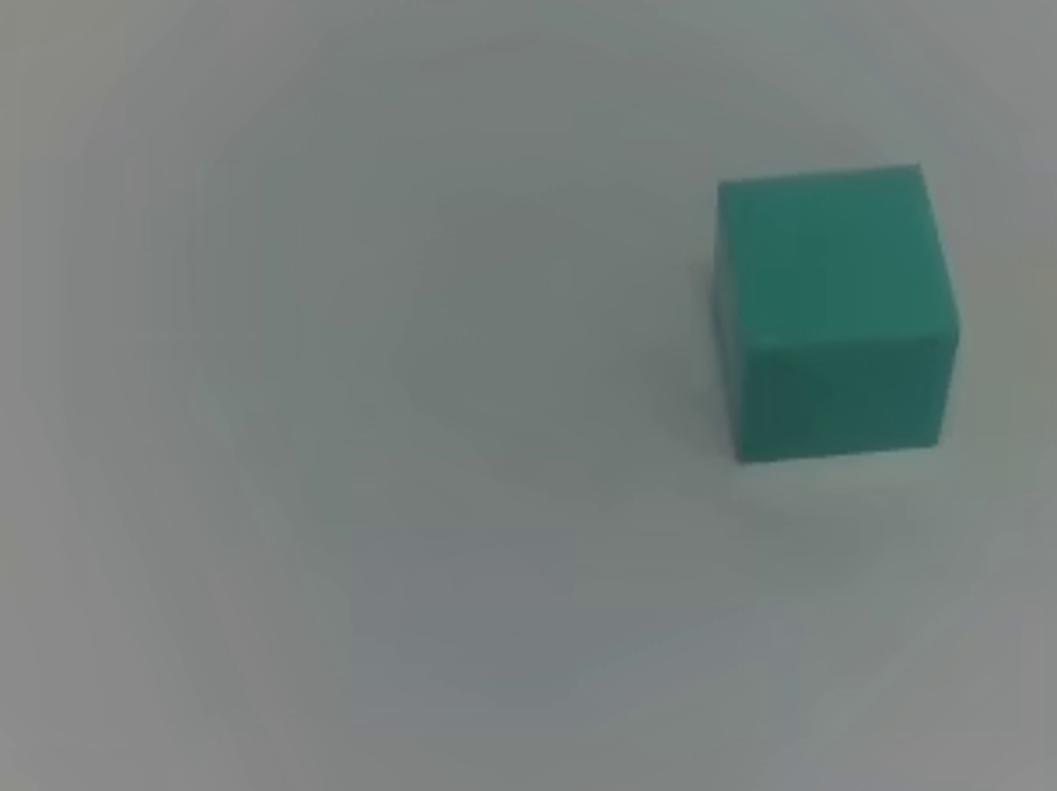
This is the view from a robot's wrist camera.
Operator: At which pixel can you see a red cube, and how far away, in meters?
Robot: not visible
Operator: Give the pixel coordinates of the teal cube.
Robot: (838, 309)
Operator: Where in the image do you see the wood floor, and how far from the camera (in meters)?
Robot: wood floor not visible
